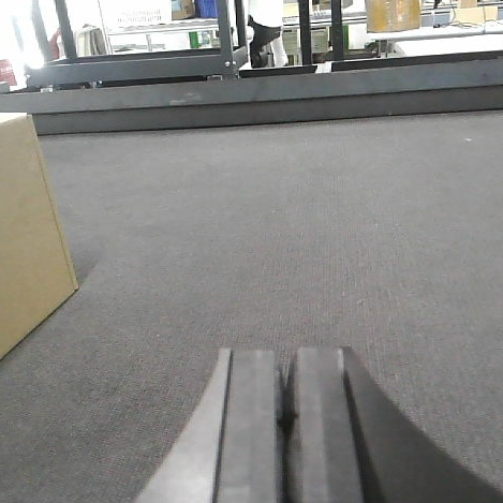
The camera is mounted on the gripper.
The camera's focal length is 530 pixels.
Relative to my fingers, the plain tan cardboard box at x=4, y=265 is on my left.
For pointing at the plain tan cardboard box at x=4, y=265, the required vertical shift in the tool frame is down.
